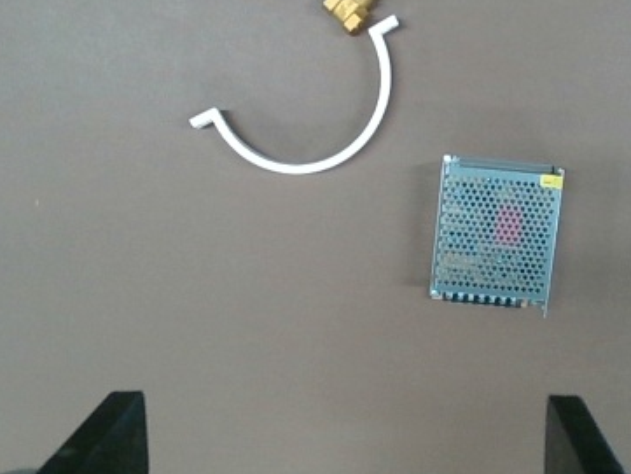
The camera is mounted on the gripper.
**Question:** Work out how far the point at (268,425) is from the point at (250,296). (in centimetres) Number only.
**Answer:** 12.7

**Question:** So how far away from us is the point at (100,341) in this picture? (in centimetres) Number only.
**Answer:** 66.9

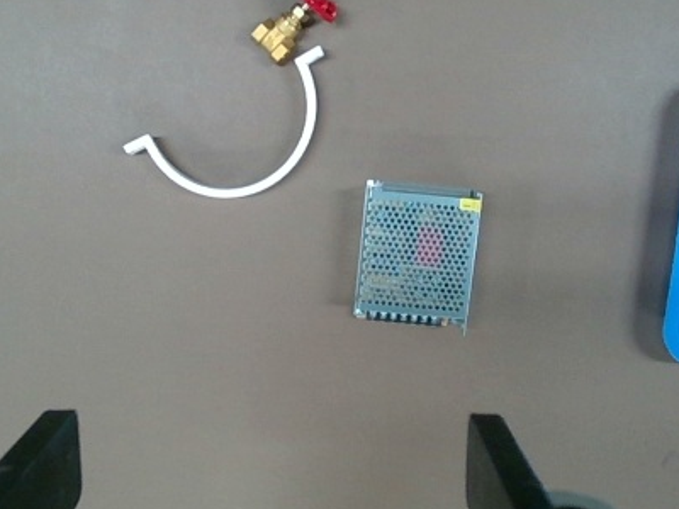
**Question:** Work out how far the point at (627,392) is from the point at (364,156). (in centimetres) Number only.
**Answer:** 34.3

**Question:** So how far away from us is the point at (121,508) in this picture? (in centimetres) Number only.
**Answer:** 67.1

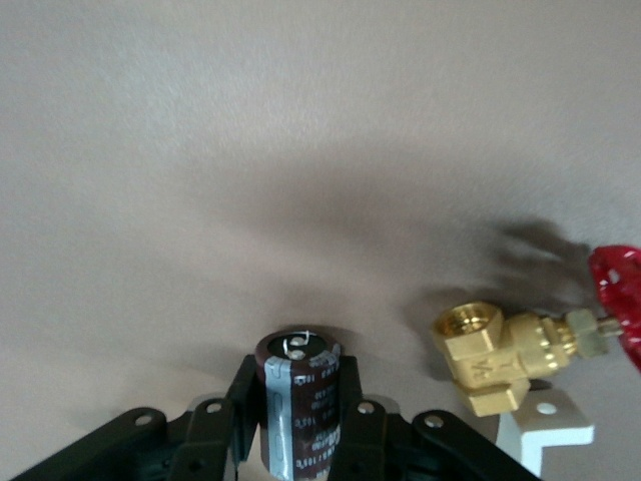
**Question:** Work out how far the point at (195,27) is from the point at (298,34). (in centimetres) Number only.
**Answer:** 3.7

**Question:** So how far away from us is the point at (75,177) in this picture? (in centimetres) Number only.
**Answer:** 15.1

